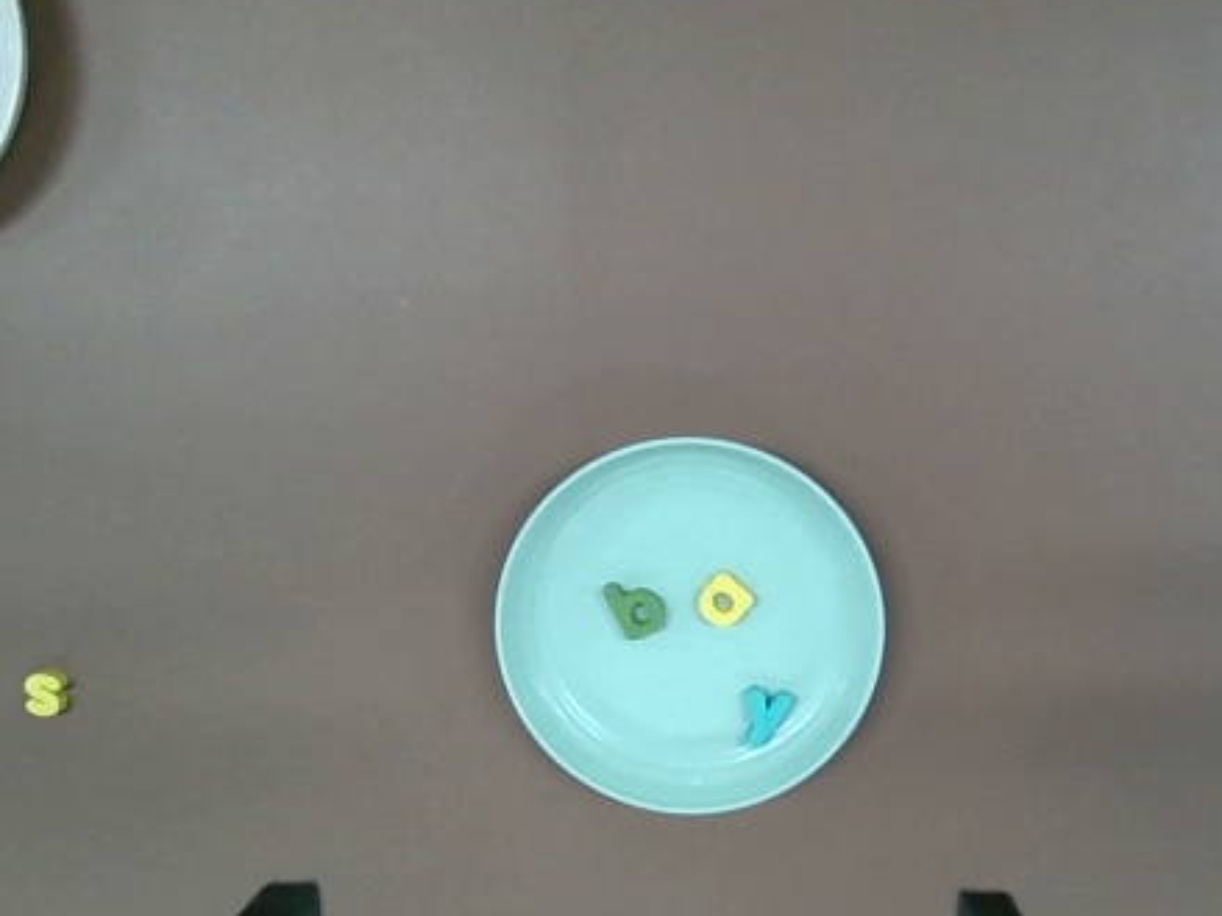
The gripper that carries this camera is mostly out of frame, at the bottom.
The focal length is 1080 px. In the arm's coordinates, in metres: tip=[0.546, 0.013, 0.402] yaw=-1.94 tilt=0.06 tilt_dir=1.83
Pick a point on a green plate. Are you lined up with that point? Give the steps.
Green plate: pixel (688, 630)
Going straight down, the gripper lands at: (727, 521)
Offset right in the picture ≈ -0.021 m
Offset up in the picture ≈ -0.059 m
Picture right, in the arm's axes = (cos(yaw), sin(yaw)) = (cos(-1.94), sin(-1.94)) = (-0.361, -0.933)
Picture up, in the arm's axes = (-sin(yaw), cos(yaw)) = (0.933, -0.361)
Move = offset right * picture right + offset up * picture up = -0.021 * (-0.361, -0.933) + (-0.059) * (0.933, -0.361) = (-0.047, 0.041) m
Goal = tip + move = (0.546, 0.013) + (-0.047, 0.041) = (0.499, 0.054) m
Distance to move = sqrt((-0.047)^2 + 0.041^2) = 0.062 m
Lined up (within 0.02 m)? 0.062 >= 0.02, so no
